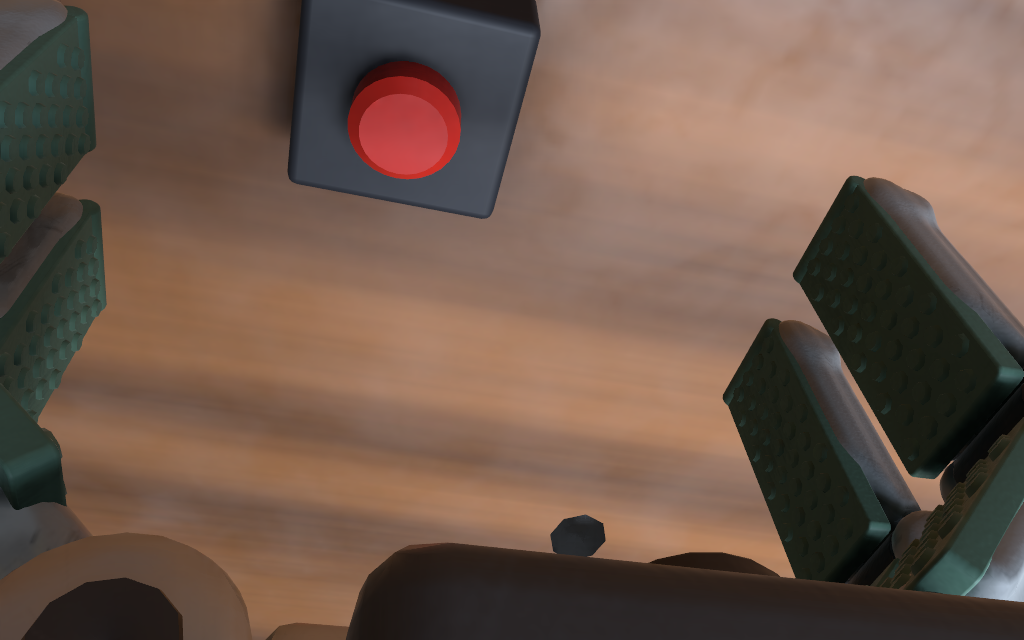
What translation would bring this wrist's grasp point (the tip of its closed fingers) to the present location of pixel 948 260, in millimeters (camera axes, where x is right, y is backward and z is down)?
(67, 21, 5)

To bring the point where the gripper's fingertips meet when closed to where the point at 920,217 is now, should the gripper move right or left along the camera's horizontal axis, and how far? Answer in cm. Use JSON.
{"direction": "right", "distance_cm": 6.8}

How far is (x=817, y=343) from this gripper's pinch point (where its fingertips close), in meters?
0.064

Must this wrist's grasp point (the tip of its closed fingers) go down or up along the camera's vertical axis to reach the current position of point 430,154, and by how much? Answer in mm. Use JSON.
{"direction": "up", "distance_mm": 28}

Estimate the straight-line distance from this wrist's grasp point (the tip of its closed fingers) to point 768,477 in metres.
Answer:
0.066

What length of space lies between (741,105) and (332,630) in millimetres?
222

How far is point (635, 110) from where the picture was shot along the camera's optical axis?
0.244m

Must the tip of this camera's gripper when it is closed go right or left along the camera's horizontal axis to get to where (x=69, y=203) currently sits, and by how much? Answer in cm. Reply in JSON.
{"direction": "left", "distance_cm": 5.8}

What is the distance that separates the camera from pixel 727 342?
30.4 cm

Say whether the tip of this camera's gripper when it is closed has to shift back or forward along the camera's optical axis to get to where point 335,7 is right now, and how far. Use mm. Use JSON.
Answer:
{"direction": "forward", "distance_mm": 61}

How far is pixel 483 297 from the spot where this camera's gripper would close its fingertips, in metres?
0.152

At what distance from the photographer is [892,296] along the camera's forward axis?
0.384 ft

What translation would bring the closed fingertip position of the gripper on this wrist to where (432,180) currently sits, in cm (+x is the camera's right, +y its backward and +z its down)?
(-1.4, -9.2, -2.5)

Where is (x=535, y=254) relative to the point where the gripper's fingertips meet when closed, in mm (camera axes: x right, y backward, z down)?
(15, -141, -9)

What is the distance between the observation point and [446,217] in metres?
0.265

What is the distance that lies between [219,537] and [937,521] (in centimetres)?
33.8

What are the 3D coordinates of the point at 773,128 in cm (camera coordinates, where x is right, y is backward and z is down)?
(7.9, -24.9, -5.8)

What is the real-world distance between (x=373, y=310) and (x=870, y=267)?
0.195m

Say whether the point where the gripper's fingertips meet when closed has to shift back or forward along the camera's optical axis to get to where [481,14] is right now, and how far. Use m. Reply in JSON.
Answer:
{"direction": "forward", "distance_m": 0.064}

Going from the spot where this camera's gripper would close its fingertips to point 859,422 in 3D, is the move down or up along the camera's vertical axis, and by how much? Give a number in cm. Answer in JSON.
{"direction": "down", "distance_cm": 3.0}
